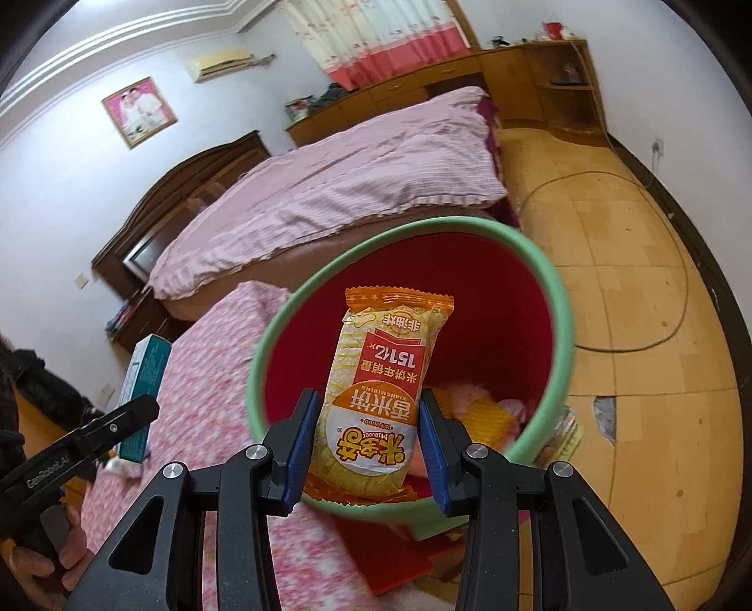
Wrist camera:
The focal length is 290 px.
how wide the orange snack bag @ (366, 429) is?
(A) 52 mm
(B) 77 mm
(C) 35 mm
-> C
Straight-line distance, the bin @ (507, 338) to the orange snack bag @ (366, 429)?
(A) 224 mm
(B) 443 mm
-> A
Given the orange snack bag @ (366, 429) and the bin @ (507, 338), return the one farther from the camera.
(A) the bin
(B) the orange snack bag
-> A
